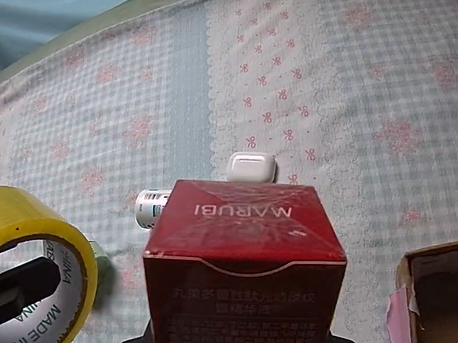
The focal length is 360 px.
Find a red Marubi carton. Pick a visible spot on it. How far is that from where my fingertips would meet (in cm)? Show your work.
Where the fingertips would meet: pixel (236, 319), depth ≈ 12.9 cm
Red Marubi carton: pixel (242, 323), depth ≈ 7.5 cm
Ahead = object depth - fingertip depth = 7.5 - 12.9 = -5.4 cm
Right of the fingertips ≈ 0.1 cm
Down from the fingertips ≈ -1.4 cm
Total distance = √(ahead² + right² + down²) = √((-5.4)² + 0.1² + (-1.4)²) = 5.6 cm
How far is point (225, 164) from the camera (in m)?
0.450
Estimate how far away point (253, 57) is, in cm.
47.8
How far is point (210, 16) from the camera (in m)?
0.523
